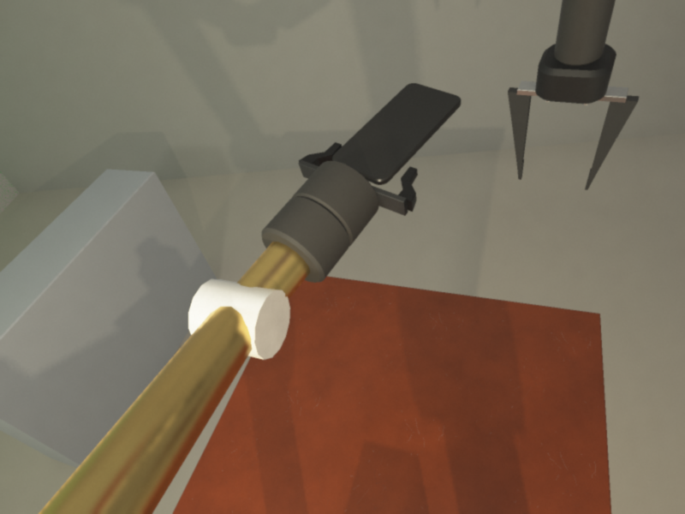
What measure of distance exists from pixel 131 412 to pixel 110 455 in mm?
31

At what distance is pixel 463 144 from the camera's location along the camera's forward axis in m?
2.390

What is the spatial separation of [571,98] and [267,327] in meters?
0.349

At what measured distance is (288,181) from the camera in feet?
8.330

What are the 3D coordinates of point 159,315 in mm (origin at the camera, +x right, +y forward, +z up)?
(-709, 1738, -227)

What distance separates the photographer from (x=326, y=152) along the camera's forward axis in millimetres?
483

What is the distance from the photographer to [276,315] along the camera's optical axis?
37.7 centimetres

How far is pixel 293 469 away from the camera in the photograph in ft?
1.978

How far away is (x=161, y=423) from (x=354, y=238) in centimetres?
23.5

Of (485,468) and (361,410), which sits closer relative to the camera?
(485,468)

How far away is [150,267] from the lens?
1663 mm

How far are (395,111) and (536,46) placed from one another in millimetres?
1860

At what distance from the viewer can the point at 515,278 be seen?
5.921 ft

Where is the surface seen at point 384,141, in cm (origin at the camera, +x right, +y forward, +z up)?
(4.5, 47.7, 12.2)

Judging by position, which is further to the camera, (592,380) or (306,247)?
(592,380)

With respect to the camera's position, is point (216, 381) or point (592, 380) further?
point (592, 380)

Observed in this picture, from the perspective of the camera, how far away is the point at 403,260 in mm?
1976

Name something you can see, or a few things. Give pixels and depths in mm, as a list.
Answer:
- phone (397, 132): 481 mm
